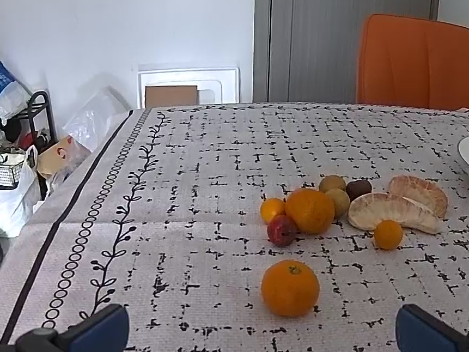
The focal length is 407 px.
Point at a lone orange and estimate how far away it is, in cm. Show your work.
Pixel: (289, 288)
Opposite edges: (261, 289), (320, 289)
Span in the image = 320 - 261 = 59 px
Actual span ≈ 3.8 cm
Depth = focal length * actual span / span in the image = 407 * 3.8 / 59 = 26.2 cm
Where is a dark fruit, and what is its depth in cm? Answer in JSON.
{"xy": [359, 188], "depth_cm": 38.7}
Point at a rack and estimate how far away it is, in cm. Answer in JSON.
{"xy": [51, 117], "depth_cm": 177.1}
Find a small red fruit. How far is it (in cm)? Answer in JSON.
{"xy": [281, 229], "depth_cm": 32.3}
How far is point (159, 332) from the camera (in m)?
0.24
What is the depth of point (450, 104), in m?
0.94
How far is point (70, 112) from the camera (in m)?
1.78
